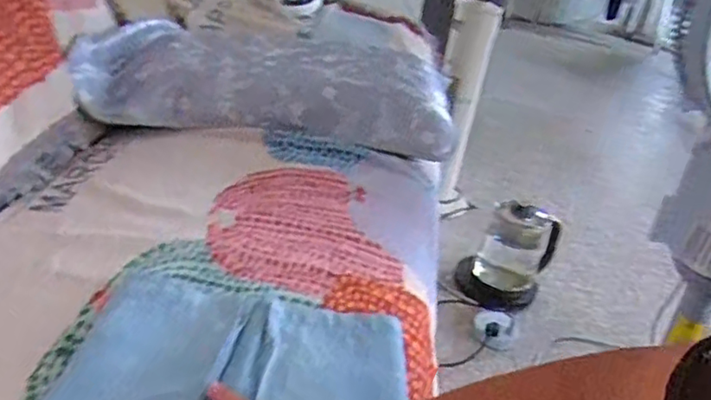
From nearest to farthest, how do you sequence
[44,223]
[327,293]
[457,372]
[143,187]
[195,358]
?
[195,358] < [327,293] < [44,223] < [143,187] < [457,372]

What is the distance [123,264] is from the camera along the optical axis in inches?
25.46

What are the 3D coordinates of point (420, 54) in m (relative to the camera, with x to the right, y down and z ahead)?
(0.145, -0.323, 1.290)

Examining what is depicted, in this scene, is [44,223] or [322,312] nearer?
[322,312]

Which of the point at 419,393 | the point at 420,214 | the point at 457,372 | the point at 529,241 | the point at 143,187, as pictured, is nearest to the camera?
the point at 419,393

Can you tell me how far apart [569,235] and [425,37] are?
749mm

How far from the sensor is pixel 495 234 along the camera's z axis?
139.8 cm

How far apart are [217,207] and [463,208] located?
1149 millimetres

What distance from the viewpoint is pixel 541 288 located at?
146.3cm

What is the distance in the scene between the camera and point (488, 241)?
4.683 feet

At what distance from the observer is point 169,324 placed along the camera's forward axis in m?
0.552

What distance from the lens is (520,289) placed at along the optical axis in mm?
1432

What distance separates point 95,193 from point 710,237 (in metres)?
0.796

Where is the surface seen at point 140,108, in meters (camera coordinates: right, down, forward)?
(-0.364, -0.154, 0.986)

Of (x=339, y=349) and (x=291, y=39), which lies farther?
(x=291, y=39)

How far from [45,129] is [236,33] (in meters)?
0.522

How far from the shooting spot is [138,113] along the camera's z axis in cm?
98.7

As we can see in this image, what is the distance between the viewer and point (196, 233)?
702 millimetres

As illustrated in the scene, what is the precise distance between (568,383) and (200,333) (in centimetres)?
33.0

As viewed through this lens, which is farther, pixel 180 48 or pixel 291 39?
pixel 291 39

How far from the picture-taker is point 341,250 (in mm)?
716

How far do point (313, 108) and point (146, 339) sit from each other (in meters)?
0.543

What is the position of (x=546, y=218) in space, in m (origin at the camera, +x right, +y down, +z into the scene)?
(0.451, 0.044, 1.376)
